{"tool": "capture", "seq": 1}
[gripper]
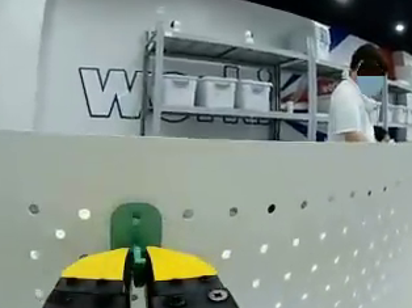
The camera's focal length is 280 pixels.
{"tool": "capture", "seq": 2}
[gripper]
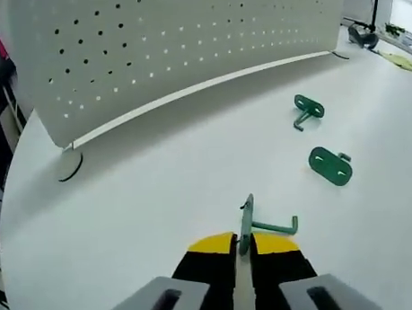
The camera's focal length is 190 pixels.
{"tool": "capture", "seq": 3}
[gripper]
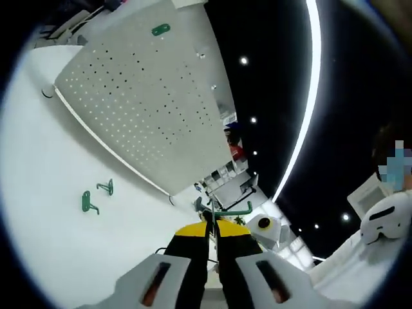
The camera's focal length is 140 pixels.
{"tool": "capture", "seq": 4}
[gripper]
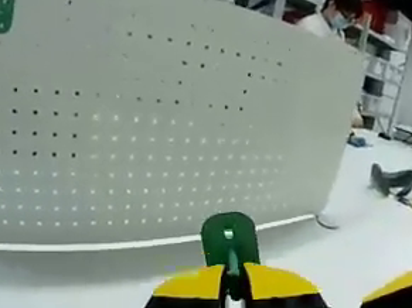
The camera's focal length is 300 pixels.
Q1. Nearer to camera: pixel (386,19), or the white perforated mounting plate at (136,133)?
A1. white perforated mounting plate at (136,133)

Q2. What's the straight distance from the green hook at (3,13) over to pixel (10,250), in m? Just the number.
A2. 0.31

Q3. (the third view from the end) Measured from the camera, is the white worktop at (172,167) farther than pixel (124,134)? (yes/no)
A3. No.

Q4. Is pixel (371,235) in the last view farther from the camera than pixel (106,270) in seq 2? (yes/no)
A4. Yes.

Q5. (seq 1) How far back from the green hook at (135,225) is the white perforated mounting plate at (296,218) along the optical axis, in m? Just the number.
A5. 0.04

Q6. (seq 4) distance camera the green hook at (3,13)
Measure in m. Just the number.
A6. 0.24

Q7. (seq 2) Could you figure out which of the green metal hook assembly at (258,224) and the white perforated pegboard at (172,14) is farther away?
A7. white perforated pegboard

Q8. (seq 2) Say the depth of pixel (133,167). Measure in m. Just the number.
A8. 0.19

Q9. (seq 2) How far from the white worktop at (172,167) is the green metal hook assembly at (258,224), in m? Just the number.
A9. 0.10

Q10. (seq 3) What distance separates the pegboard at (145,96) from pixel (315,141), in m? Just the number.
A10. 2.96

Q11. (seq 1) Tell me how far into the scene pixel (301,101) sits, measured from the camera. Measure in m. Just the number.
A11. 2.89

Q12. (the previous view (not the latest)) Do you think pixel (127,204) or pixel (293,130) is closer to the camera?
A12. pixel (127,204)

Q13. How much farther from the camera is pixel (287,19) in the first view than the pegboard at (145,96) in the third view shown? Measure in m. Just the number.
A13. 2.77

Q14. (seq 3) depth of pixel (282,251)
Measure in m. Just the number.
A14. 3.90

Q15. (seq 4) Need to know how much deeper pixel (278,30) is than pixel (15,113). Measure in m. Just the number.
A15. 0.11

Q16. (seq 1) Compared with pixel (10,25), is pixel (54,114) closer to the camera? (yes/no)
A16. No.

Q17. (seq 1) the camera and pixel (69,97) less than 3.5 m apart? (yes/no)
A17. Yes.

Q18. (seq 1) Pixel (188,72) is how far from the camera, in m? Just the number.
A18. 2.60

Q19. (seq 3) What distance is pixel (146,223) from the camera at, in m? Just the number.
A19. 0.33

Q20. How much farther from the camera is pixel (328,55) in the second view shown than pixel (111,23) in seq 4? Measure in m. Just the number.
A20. 0.09

